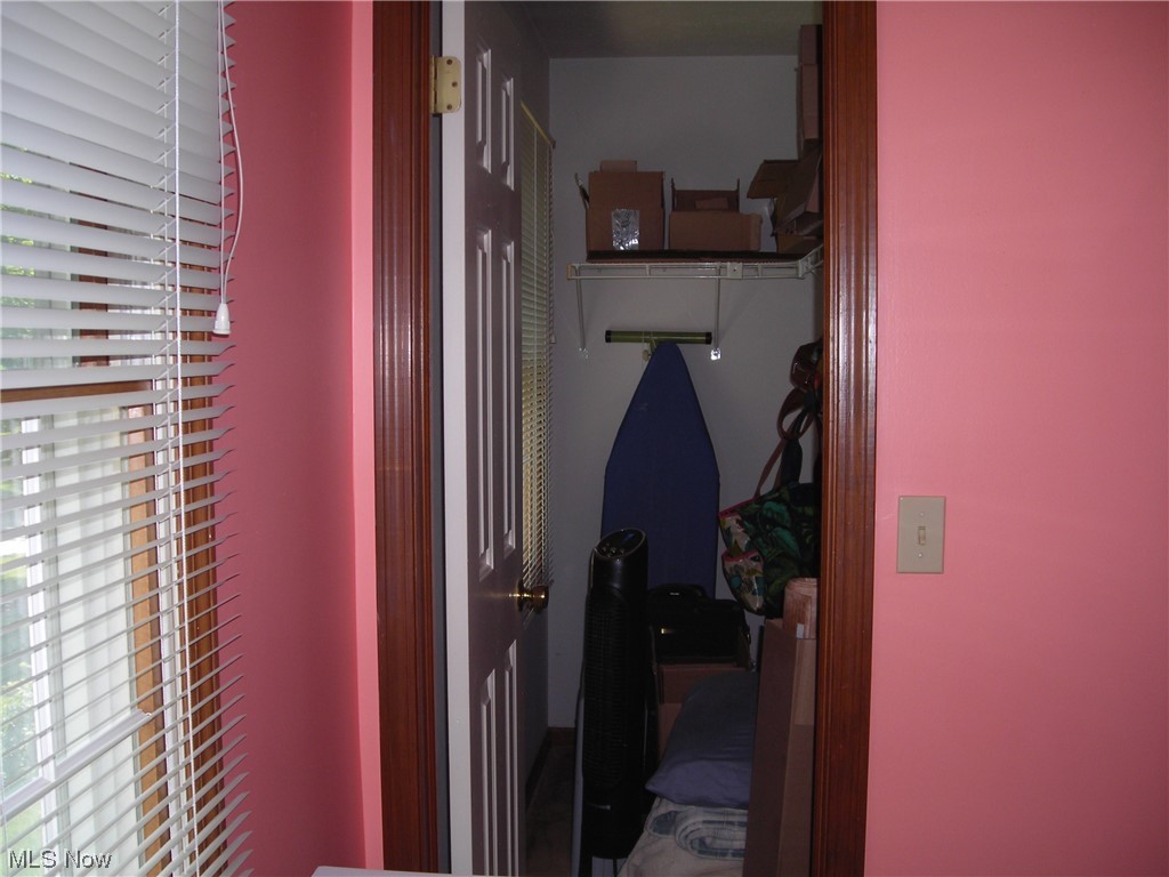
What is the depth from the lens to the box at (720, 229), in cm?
427.6
